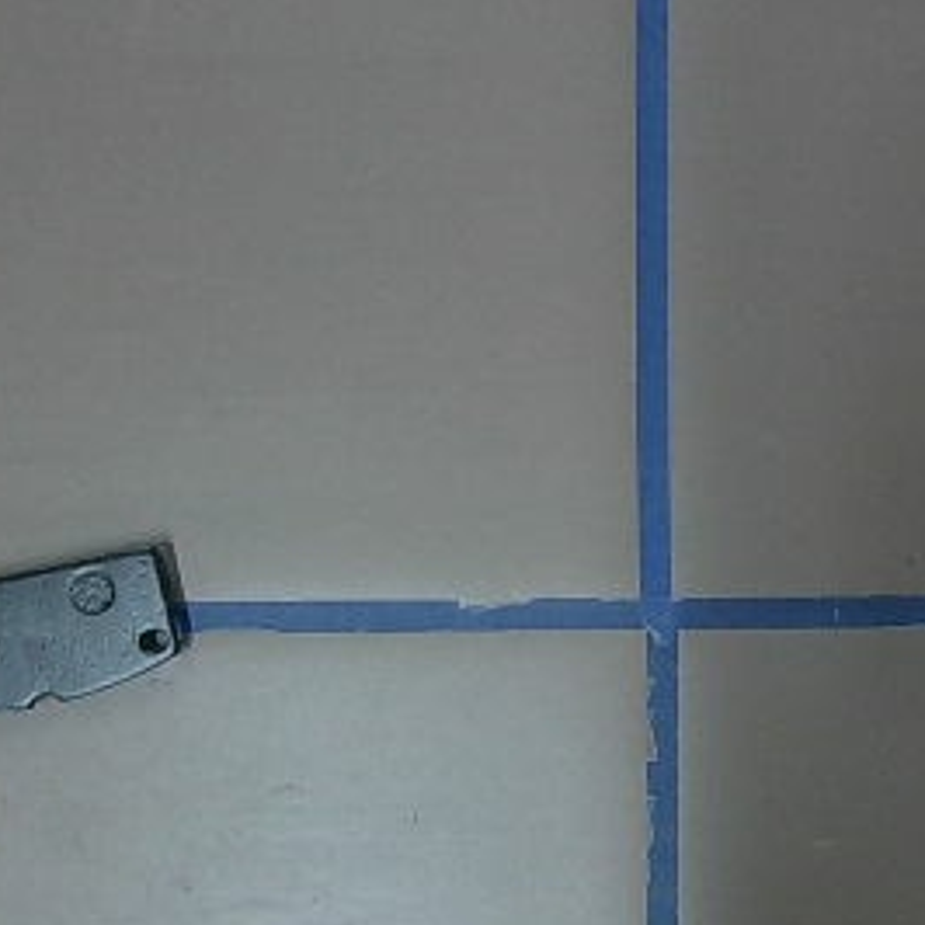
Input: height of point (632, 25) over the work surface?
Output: 0.0 inches
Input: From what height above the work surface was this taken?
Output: 20.0 inches
